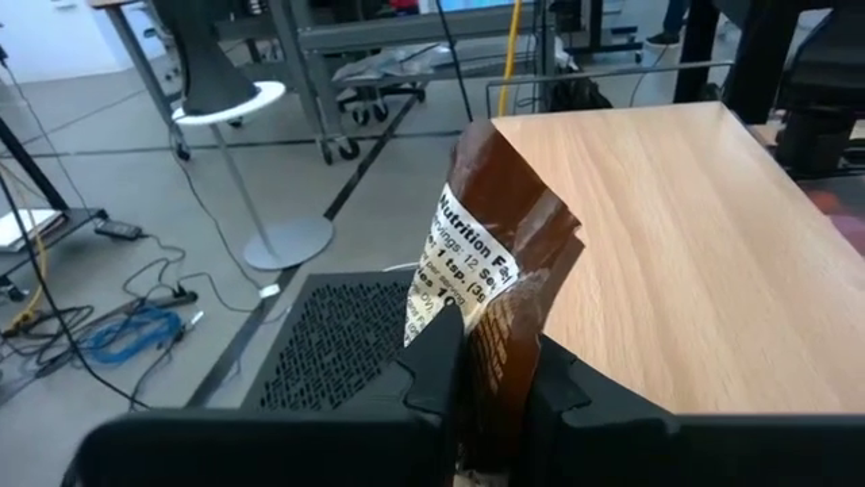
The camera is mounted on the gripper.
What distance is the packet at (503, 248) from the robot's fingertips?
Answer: Approximately 2.5 centimetres.
